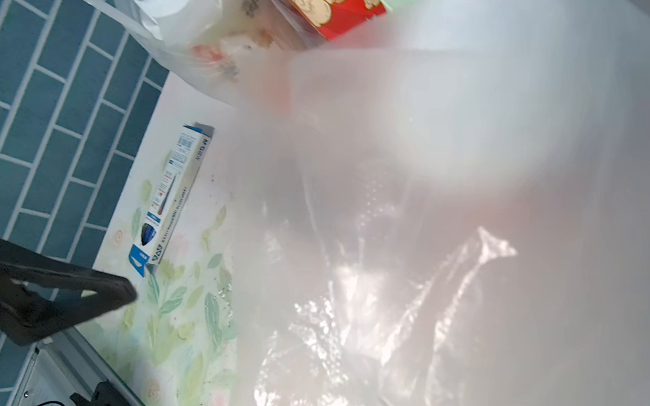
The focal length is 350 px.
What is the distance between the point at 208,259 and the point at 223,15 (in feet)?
0.921

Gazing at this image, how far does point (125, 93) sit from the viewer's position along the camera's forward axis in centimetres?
67.6

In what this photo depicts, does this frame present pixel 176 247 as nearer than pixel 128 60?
Yes

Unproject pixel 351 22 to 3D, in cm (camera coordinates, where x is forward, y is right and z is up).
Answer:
(27.2, 2.2, 11.9)

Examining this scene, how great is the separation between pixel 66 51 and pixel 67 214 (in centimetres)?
22.7

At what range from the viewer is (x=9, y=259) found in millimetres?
197

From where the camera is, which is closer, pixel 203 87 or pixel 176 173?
pixel 203 87

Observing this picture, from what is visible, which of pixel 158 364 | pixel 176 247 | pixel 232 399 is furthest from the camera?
pixel 176 247

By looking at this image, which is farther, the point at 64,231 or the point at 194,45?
the point at 64,231

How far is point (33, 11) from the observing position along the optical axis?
1.909 ft

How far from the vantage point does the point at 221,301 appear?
1.472 ft

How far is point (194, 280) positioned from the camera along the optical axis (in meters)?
0.486

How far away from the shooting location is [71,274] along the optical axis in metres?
0.201

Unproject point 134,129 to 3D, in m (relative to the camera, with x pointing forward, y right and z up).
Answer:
(0.696, -0.320, 0.110)

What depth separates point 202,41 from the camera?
1.000 feet

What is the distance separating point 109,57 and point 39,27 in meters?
0.083

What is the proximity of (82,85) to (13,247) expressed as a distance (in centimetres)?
51.0

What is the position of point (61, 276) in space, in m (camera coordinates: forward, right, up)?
(0.201, -0.130, -0.037)

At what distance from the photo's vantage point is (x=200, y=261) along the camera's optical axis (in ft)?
1.610

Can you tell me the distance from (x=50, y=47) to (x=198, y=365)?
1.549 ft

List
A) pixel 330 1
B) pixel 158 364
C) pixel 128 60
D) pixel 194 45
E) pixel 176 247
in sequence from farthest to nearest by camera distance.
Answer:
pixel 128 60
pixel 176 247
pixel 158 364
pixel 194 45
pixel 330 1

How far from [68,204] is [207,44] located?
47.9 centimetres

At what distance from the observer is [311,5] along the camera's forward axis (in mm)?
262
